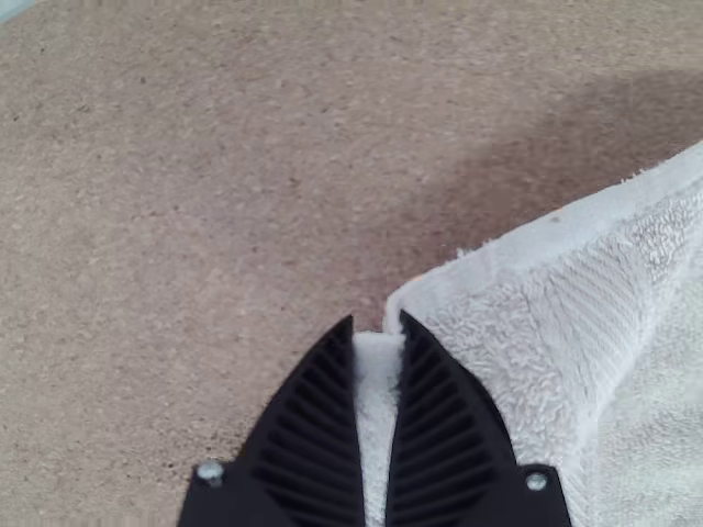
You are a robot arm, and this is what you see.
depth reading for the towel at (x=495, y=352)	13.2 cm
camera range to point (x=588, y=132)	13.2 cm
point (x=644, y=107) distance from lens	13.3 cm
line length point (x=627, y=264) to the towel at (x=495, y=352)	3.8 cm
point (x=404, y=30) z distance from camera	12.2 cm
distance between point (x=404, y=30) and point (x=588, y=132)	4.9 cm
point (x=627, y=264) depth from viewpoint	13.2 cm
